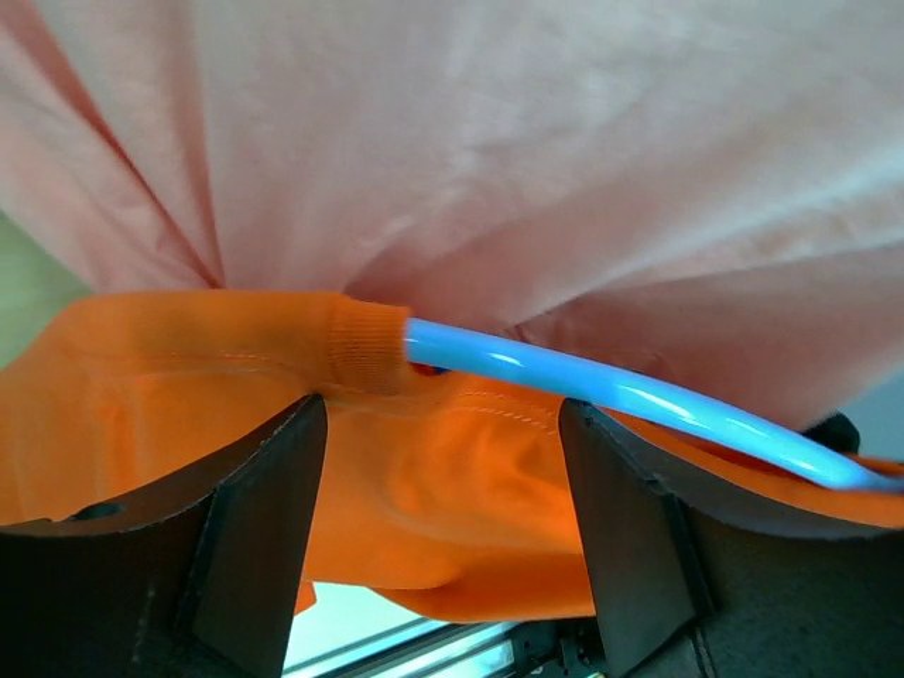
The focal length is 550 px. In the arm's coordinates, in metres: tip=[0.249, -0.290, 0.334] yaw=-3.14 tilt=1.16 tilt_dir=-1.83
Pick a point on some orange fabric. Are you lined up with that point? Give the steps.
Orange fabric: pixel (424, 466)
Spot straight below the gripper: (389, 423)
Error right in the image ≈ 0.021 m
Error up in the image ≈ -0.014 m
Image right, in the arm's axes = (cos(yaw), sin(yaw)) = (cos(-3.14), sin(-3.14)) = (-1.000, -0.002)
Image up, in the arm's axes = (-sin(yaw), cos(yaw)) = (0.002, -1.000)
Move = error right * image right + error up * image up = 0.021 * (-1.000, -0.002) + (-0.014) * (0.002, -1.000) = (-0.021, 0.014) m
Goal = tip + move = (0.249, -0.290) + (-0.021, 0.014) = (0.228, -0.276) m
Distance to move = sqrt((-0.021)^2 + 0.014^2) = 0.025 m
Lined up (within 0.02 m)? 0.025 >= 0.02, so no
